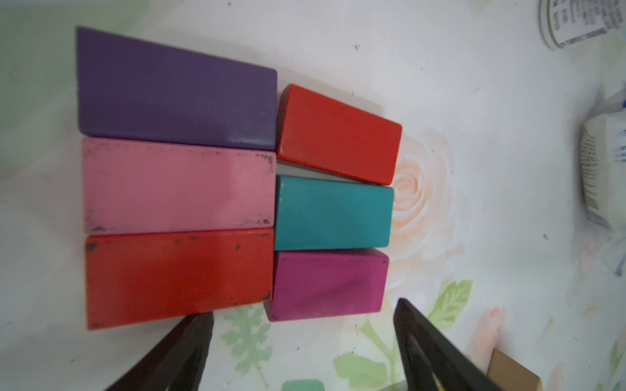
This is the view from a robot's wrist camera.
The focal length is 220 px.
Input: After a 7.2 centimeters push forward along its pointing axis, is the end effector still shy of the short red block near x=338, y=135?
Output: no
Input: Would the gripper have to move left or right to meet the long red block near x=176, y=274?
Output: left
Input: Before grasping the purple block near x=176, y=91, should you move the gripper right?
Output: no
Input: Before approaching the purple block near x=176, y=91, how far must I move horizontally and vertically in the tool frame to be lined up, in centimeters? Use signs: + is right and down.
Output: [-4.2, -8.2]
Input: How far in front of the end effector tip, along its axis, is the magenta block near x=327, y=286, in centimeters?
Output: 1.0
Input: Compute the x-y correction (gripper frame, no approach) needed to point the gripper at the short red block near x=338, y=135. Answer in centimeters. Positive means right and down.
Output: [1.5, -6.4]
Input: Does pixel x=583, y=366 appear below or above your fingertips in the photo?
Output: below
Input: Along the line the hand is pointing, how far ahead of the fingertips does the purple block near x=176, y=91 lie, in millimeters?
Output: 15
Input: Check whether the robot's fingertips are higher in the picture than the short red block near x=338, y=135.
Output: no
